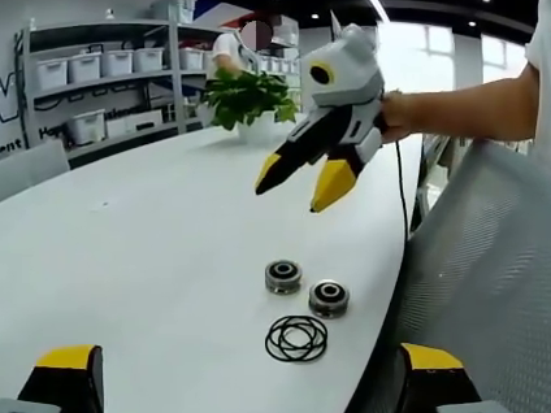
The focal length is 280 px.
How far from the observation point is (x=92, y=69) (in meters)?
1.66

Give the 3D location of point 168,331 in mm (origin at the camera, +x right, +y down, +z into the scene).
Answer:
(-105, 123, 235)

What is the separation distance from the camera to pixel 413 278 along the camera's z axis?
1.017 feet

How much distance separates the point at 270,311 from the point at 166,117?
2.94 metres

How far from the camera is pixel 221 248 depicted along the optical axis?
37.6 cm

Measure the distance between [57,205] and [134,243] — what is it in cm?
40.6

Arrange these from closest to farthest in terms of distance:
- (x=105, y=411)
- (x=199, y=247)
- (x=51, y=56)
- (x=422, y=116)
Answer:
(x=105, y=411) → (x=422, y=116) → (x=199, y=247) → (x=51, y=56)

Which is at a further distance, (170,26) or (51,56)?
(170,26)

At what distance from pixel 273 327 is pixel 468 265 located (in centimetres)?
20.1

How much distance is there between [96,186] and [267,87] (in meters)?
0.68

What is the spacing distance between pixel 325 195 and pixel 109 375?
0.25 metres

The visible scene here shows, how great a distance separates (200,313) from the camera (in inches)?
10.24

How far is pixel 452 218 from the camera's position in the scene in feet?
0.97

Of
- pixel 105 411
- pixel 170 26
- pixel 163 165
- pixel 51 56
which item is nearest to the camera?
pixel 105 411

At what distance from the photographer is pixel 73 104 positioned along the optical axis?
199.4 cm

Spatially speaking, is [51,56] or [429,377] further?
[51,56]

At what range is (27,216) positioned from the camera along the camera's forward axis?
1.685 feet

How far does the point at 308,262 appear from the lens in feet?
1.12

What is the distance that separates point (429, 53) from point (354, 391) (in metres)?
5.93

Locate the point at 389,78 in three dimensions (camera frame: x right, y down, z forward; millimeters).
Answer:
(2290, -2577, 4748)

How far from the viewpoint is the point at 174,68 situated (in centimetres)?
232.0

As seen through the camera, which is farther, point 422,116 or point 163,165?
point 163,165

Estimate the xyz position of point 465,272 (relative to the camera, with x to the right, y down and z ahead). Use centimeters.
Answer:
(18.4, 5.9, 21.2)
